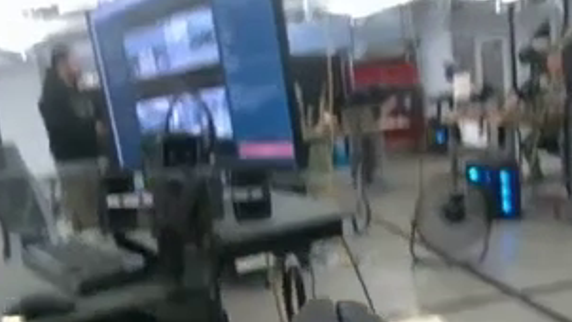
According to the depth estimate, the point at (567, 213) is 5.23 metres from the camera.
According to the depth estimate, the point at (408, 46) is 5.53 metres from the camera.
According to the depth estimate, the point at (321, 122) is 5.39 metres from the camera.
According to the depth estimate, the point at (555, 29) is 5.54 metres from the camera.
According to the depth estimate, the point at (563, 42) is 5.35 metres from the camera.
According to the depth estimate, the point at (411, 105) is 5.57 metres from the camera.
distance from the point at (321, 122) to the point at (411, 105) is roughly 0.86 metres
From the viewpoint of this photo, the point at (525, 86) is 5.54 metres away.
